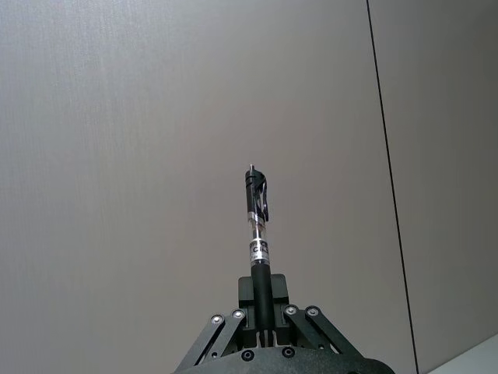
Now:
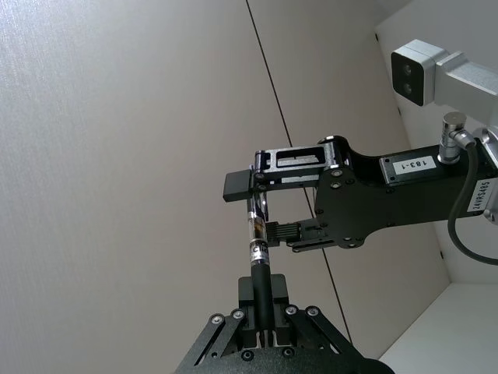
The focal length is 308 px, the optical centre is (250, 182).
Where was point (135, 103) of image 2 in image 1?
[233, 53]
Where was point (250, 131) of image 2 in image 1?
[343, 98]
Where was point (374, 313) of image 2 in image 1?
[444, 318]
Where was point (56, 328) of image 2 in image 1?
[138, 255]
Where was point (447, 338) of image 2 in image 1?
out of view
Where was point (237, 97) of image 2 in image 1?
[335, 60]
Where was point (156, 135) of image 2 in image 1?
[248, 89]
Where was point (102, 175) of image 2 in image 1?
[193, 121]
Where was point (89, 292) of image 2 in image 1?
[168, 229]
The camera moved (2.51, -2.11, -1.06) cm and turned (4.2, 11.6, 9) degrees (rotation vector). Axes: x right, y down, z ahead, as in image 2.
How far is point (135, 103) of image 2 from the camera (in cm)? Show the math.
Match in image 1: (233, 53)
Lens distortion: small
Corrected for the turn = (233, 53) rotated by (-4.2, -11.6, -9) degrees = (152, 84)
Shift in y = 84 - 103 = -19 px
Pixels from centre = 84 - 182 = -98 px
Depth = (focal length * move down - pixels from centre * move ahead) / shift = (308 * (-2.11) - (-98) * (-1.06)) / (-19) = (-649.88 - 103.88) / (-19) = -753.76 / (-19) = 39.7 cm
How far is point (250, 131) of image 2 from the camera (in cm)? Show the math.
Match in image 1: (343, 98)
Lens distortion: small
Corrected for the turn = (343, 98) rotated by (-4.2, -11.6, -9) degrees = (266, 116)
Shift in x = 266 - 250 = 16 px
Pixels from centre = 266 - 250 = 16 px
Depth = (focal length * move right - pixels from centre * move ahead) / shift = (308 * 2.51 - 16 * (-1.06)) / 16 = (773.08 - (-16.96)) / 16 = 790.04 / 16 = 49.4 cm
